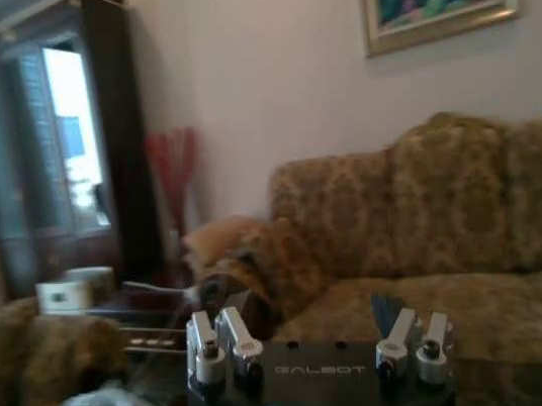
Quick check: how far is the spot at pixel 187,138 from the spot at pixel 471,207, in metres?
About 1.939 metres
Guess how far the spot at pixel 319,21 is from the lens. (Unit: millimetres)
About 2088 millimetres
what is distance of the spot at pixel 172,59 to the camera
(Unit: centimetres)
About 258.1 centimetres
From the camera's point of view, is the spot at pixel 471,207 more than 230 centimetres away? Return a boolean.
False
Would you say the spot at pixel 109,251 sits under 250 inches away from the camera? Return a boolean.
True
